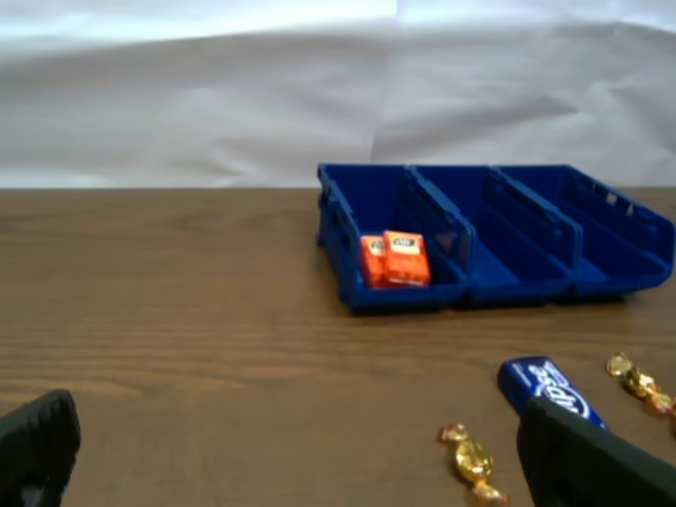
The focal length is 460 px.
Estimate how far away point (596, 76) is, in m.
0.585
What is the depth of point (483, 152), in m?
0.625
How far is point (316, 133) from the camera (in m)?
0.581
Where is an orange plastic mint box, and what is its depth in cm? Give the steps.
Position in the image: (403, 244)
Edge pixels: (385, 258), (426, 258)
Apparent size = 426 - 385 = 41 px
True size ≈ 3.6 cm
Depth = focal length × true size / apparent size = 460 × 3.6 / 41 = 40.4 cm
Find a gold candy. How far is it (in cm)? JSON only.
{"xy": [472, 458], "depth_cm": 26.6}
